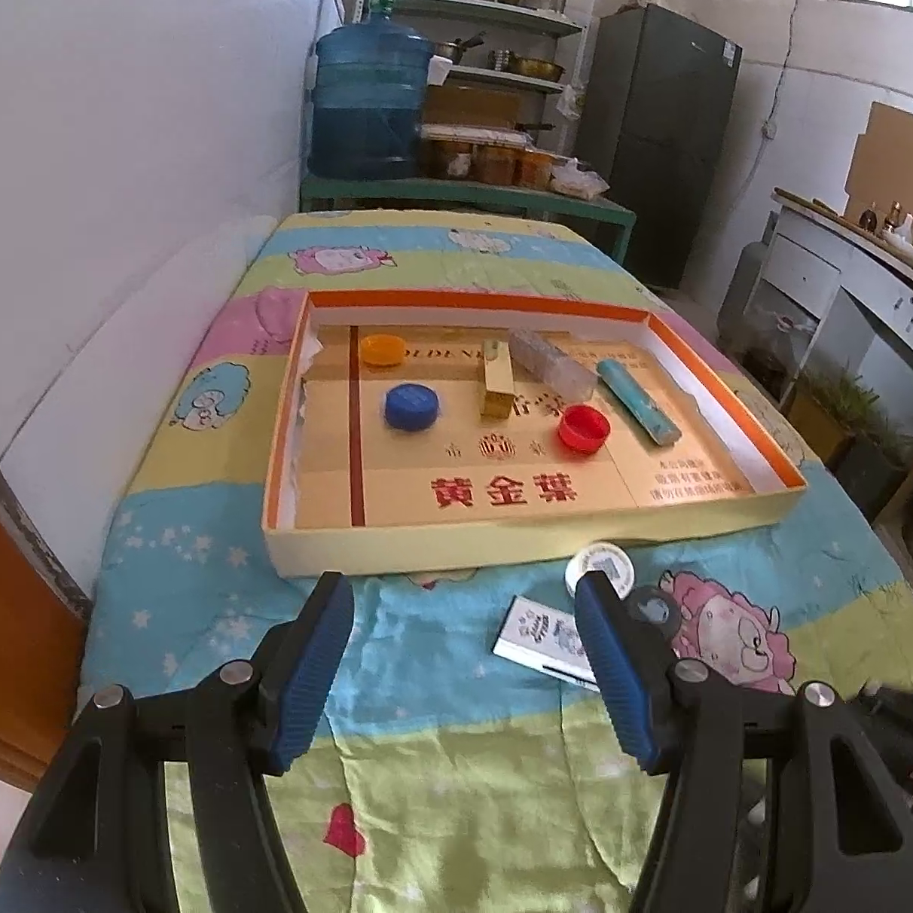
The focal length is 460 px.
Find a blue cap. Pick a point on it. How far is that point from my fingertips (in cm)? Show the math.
Where the fingertips would meet: pixel (465, 579), depth ≈ 13.1 cm
Blue cap: pixel (411, 407), depth ≈ 25.3 cm
Forward = object depth − fingertip depth = 25.3 − 13.1 = 12.2 cm
Right of the fingertips ≈ -3.0 cm
Down from the fingertips ≈ -6.3 cm
Total distance = √(forward² + right² + down²) = √(12.2² + (-3.0)² + (-6.3)²) = 14.1 cm
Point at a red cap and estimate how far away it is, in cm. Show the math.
Location: (583, 432)
Edge pixels: (561, 417), (605, 439)
Apparent span = √((605 − 561)² + (439 − 417)²) = 49 px
Actual span ≈ 3.0 cm
Distance = focal length × actual span / apparent span = 460 × 3.0 / 49 = 28.2 cm
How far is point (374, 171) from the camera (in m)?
0.869
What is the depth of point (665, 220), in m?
1.901
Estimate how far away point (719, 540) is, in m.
0.232
